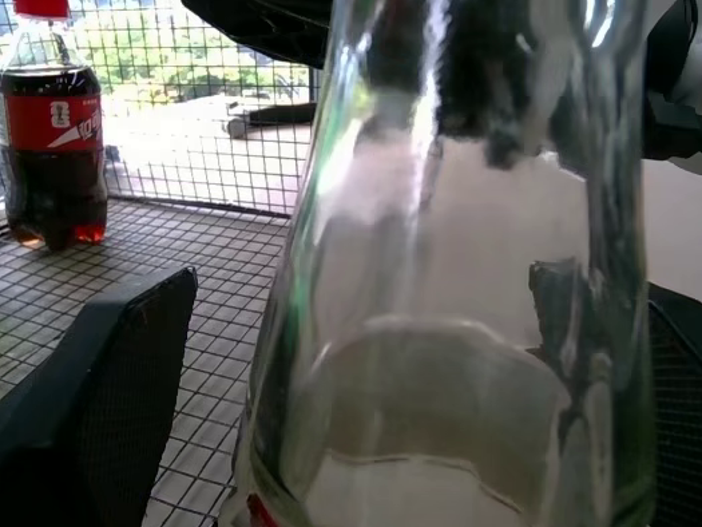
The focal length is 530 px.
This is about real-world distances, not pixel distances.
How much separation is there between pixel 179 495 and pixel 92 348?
140mm

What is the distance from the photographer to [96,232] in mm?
364

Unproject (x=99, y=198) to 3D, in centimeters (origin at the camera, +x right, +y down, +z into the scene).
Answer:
(-17.5, -4.5, 35.8)

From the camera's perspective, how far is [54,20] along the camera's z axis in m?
0.31

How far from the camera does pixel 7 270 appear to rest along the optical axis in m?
0.32

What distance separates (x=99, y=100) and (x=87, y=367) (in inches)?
13.03

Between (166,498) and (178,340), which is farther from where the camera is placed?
(166,498)

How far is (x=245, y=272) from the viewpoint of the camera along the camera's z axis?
33.1 cm

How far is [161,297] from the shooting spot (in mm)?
81

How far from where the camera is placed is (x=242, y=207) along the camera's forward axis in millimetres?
418

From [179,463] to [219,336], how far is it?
8.2cm

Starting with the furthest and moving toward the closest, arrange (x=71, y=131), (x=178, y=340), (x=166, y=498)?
(x=71, y=131) > (x=166, y=498) > (x=178, y=340)

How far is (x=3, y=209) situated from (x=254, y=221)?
18.3cm

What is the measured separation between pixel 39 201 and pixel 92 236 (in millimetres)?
43

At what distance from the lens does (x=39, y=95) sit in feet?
1.00

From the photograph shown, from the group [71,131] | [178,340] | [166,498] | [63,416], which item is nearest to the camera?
[63,416]

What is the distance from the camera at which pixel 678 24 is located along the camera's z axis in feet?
0.47

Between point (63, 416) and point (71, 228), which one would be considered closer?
point (63, 416)

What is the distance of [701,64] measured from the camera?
0.15 metres

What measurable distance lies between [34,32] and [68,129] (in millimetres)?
59

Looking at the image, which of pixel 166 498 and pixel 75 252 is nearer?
pixel 166 498

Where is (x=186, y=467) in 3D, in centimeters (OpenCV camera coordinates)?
(-6.1, 7.5, 19.4)

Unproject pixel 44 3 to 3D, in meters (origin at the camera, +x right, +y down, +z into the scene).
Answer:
(-0.182, -0.155, 0.298)
